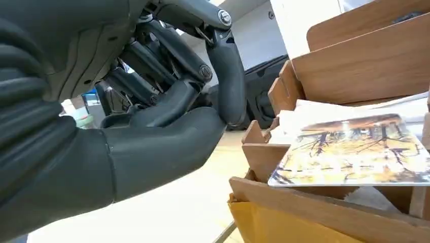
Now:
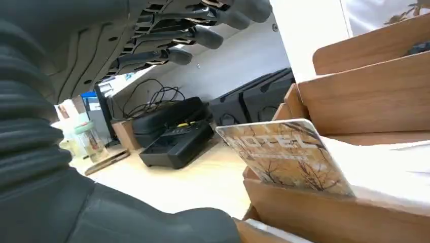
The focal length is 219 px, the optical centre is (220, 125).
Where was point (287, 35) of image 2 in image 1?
[283, 18]
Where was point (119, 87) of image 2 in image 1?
hidden
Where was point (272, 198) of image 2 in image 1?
[268, 158]
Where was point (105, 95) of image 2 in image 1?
[105, 89]
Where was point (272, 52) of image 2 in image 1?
[268, 40]
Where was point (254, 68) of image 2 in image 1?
[251, 57]
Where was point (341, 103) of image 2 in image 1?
[332, 75]
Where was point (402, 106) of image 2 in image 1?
[387, 74]
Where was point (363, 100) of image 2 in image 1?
[352, 70]
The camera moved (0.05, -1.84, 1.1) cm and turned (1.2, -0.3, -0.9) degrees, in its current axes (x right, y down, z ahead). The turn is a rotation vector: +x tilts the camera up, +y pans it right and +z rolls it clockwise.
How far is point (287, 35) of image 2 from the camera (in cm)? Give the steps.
Same point in image 1: (283, 18)
Lens distortion: small
Without the rotation = (283, 18) rotated by (-1.2, 0.3, 0.9) degrees = (285, 24)
Parallax in y = 24 − 35 = -11 px
Pixels from centre = 24 − 125 = -101 px
Depth = (focal length × move down − pixels from centre × move ahead) / parallax = (219 × (-1.84) − (-101) × 1.1) / (-11) = (-402.96 − (-111.1)) / (-11) = -291.86 / (-11) = 26.5 cm
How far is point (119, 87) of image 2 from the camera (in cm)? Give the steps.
Same point in image 1: hidden, so can't triangulate
Estimated depth ≈ 81.0 cm
